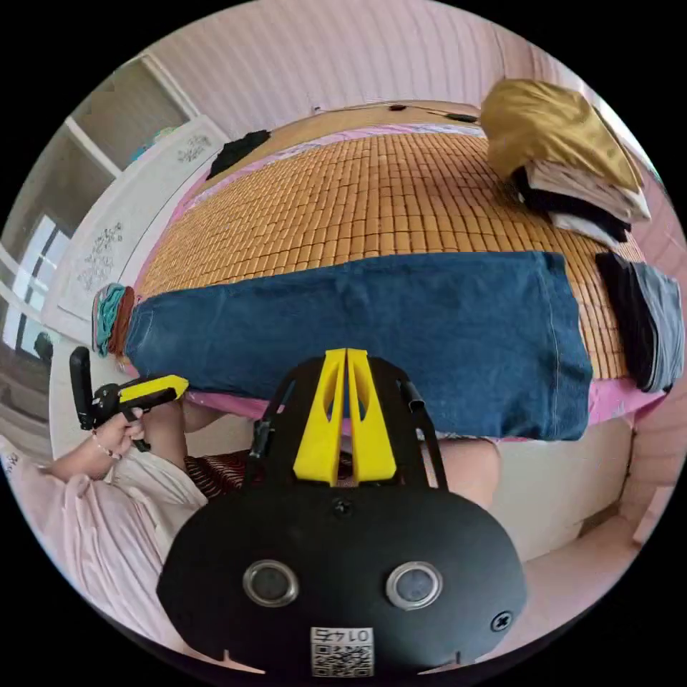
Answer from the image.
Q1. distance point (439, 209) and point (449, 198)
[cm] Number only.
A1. 4.6

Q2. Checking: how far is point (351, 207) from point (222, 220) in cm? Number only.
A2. 44.0

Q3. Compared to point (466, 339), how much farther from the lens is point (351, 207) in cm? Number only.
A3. 12.2

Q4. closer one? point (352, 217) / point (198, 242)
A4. point (352, 217)

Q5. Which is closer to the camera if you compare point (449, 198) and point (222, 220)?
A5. point (449, 198)

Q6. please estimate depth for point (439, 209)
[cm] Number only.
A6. 26.9

